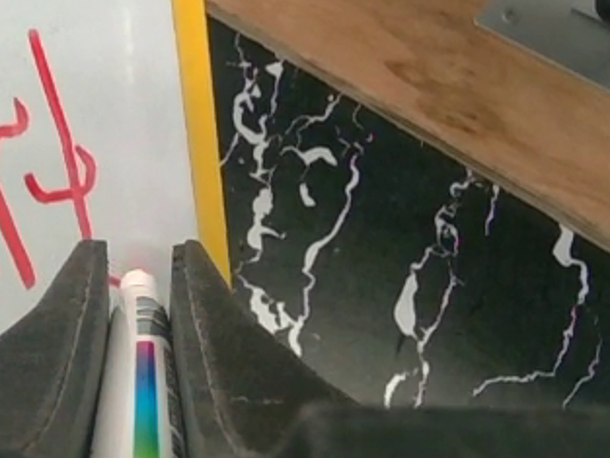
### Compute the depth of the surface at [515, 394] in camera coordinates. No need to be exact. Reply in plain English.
Approximately 36cm.

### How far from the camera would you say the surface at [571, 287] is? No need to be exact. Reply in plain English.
Roughly 37cm.

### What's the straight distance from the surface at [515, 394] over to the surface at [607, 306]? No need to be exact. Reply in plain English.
5cm

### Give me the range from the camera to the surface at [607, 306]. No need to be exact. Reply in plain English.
Looks like 37cm.

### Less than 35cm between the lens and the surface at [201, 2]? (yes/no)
Yes

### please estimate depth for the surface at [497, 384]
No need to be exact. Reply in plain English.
Looks like 36cm.

